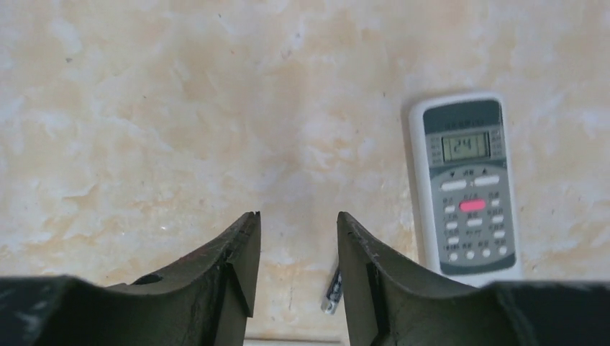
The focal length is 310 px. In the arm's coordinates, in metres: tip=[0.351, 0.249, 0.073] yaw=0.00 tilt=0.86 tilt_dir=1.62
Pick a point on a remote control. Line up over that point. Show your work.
Remote control: at (468, 187)
Spot straight below the gripper: (303, 205)
Offset right in the picture ≈ 0.099 m
Offset up in the picture ≈ 0.013 m
Picture right, in the arm's axes = (cos(yaw), sin(yaw)) = (cos(0.00), sin(0.00)) = (1.000, 0.000)
Picture up, in the arm's axes = (-sin(yaw), cos(yaw)) = (0.000, 1.000)
Move = offset right × picture right + offset up × picture up = 0.099 × (1.000, 0.000) + 0.013 × (0.000, 1.000) = (0.099, 0.013) m
New position = tip + move = (0.351, 0.249) + (0.099, 0.013) = (0.450, 0.262) m
Distance to move = √(0.099² + 0.013²) = 0.100 m
Lined up already (within 0.02 m)? 0.100 ≥ 0.02, so no
